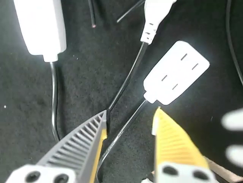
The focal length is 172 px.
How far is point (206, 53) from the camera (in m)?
0.151
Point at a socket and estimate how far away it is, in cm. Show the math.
Position in the image: (176, 72)
Edges: (149, 101), (195, 50)
Apparent span = sqrt((195 - 149)**2 + (101 - 50)**2) = 69 px
Actual span ~ 5.7 cm
Depth = focal length * actual span / apparent span = 172 * 5.7 / 69 = 14.2 cm
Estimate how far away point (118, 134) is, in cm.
18.4
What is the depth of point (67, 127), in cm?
18.6
